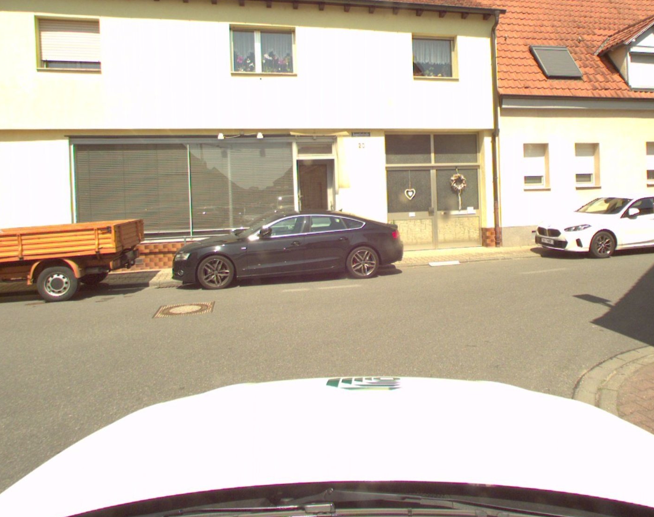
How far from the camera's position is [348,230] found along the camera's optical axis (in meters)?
9.06

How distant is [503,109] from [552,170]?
2.31 m

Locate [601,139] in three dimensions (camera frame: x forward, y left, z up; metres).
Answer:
(12.61, -8.20, 3.46)

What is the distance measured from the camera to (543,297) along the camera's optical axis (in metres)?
6.53

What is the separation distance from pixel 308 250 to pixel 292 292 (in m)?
1.30

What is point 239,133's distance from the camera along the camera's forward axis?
11222 millimetres

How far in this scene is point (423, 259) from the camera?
1128 cm

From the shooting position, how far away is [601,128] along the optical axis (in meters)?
12.6

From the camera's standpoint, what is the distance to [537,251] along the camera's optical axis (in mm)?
11617

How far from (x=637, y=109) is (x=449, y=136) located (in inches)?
237

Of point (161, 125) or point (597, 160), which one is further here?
point (597, 160)

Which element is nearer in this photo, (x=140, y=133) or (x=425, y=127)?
(x=140, y=133)

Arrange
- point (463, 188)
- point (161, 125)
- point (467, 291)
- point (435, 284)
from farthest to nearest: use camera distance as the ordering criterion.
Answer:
point (463, 188) → point (161, 125) → point (435, 284) → point (467, 291)

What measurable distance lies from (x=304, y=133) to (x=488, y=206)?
18.2ft

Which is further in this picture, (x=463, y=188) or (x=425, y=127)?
(x=463, y=188)

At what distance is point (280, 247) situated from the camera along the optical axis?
8.81 metres

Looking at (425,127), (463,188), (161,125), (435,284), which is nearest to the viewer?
(435,284)

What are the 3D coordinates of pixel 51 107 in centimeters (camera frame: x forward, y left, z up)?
(1039, 619, 340)

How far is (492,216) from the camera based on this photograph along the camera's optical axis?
12.5 metres

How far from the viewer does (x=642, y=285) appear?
273 inches

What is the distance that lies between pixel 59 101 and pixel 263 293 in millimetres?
7013

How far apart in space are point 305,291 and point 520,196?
7.80 metres

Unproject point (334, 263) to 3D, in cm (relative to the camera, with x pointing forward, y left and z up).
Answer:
(895, -20, -7)
